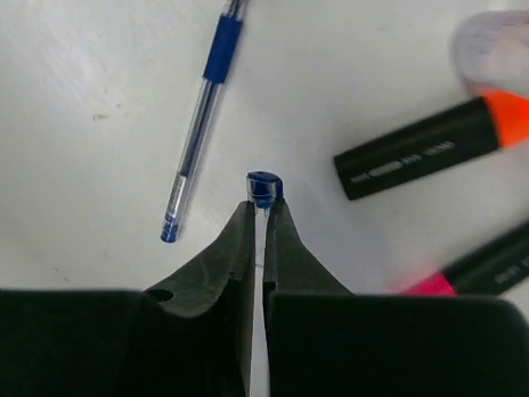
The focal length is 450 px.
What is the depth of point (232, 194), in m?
0.22
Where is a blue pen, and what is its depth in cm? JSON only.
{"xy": [232, 18], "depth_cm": 19.2}
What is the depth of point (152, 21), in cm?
19.8
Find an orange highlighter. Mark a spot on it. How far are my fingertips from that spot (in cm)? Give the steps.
Where the fingertips would meet: at (263, 212), depth ≈ 14.9 cm
Orange highlighter: at (501, 119), depth ≈ 19.6 cm
Forward = object depth − fingertip depth = 19.6 − 14.9 = 4.7 cm
Right of the fingertips ≈ 10.3 cm
Down from the fingertips ≈ -3.5 cm
Straight-line distance = √(forward² + right² + down²) = √(4.7² + 10.3² + (-3.5)²) = 11.9 cm
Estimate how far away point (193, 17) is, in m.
0.20
